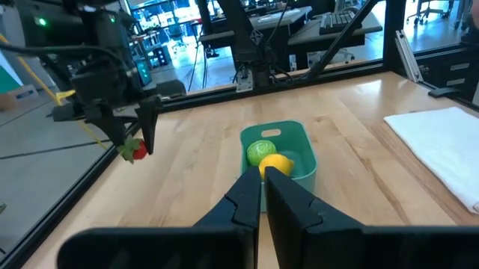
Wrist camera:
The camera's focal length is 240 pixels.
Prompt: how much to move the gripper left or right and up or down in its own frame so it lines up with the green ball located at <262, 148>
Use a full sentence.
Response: Move the gripper 1 in to the right and 4 in down.

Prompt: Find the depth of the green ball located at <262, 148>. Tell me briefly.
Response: Approximately 15 in.

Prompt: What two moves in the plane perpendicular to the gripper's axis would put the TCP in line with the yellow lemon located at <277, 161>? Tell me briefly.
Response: It's 2 in to the right and 4 in down.

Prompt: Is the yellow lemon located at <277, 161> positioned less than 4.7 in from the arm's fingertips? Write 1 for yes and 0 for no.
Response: 0

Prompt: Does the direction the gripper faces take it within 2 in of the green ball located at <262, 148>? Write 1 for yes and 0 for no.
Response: 0

